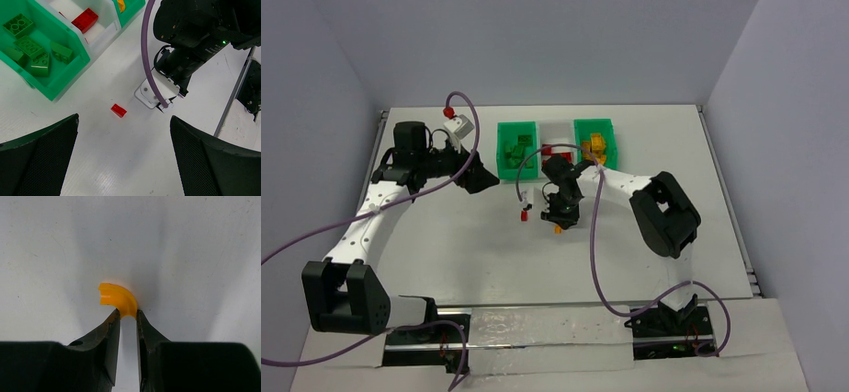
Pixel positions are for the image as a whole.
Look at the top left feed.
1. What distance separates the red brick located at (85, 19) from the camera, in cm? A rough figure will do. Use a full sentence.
The red brick located at (85, 19) has a depth from the camera of 38 centimeters.
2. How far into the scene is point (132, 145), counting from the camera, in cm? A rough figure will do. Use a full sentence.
Seen from the camera, point (132, 145) lies at a depth of 36 centimeters.
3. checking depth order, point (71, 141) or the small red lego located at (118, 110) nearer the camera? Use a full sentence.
Of point (71, 141) and the small red lego located at (118, 110), the camera is closer to point (71, 141).
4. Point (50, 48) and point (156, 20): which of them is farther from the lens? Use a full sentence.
Seen from the camera, of point (50, 48) and point (156, 20) the further one is point (50, 48).
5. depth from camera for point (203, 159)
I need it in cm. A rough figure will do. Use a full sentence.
The camera sees point (203, 159) at a depth of 8 centimeters.
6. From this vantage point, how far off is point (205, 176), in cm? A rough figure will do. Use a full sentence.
The z-distance from the camera to point (205, 176) is 8 centimeters.
